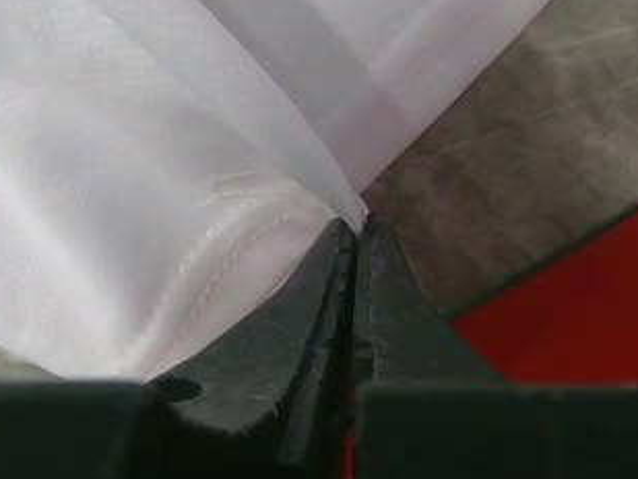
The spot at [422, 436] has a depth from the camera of 3.3 centimeters.
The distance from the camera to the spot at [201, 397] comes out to 7.4 centimeters.
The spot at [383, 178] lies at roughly 17.2 centimeters from the camera.
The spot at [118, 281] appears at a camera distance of 16.8 centimeters.
